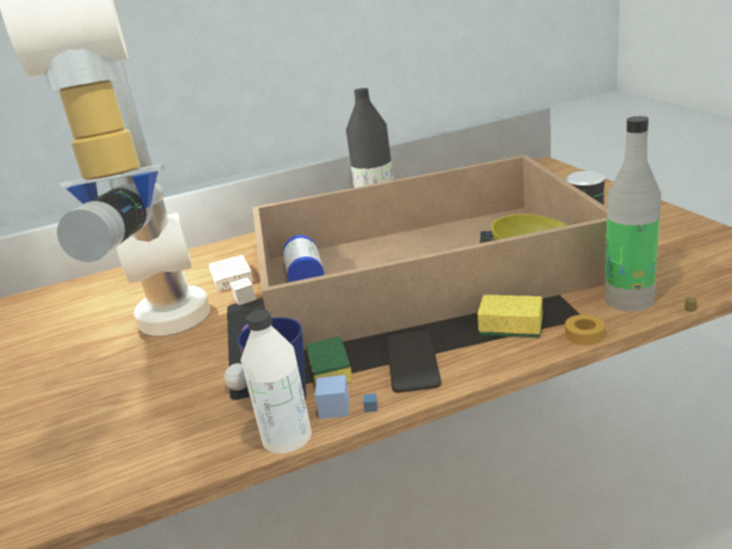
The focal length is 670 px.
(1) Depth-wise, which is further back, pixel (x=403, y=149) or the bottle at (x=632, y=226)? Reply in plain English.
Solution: From the camera's viewpoint, the farther of pixel (x=403, y=149) and the bottle at (x=632, y=226) is pixel (x=403, y=149).
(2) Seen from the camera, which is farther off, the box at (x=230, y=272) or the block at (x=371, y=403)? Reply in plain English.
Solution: Comparing the box at (x=230, y=272) with the block at (x=371, y=403), the object at greater depth is the box.
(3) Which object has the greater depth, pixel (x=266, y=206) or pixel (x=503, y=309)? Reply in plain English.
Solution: Ranking pixel (x=266, y=206) and pixel (x=503, y=309) by depth, the farther comes out as pixel (x=266, y=206).
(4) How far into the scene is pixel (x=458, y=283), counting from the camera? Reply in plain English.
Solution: In this image, the depth of pixel (x=458, y=283) is roughly 3.6 ft.
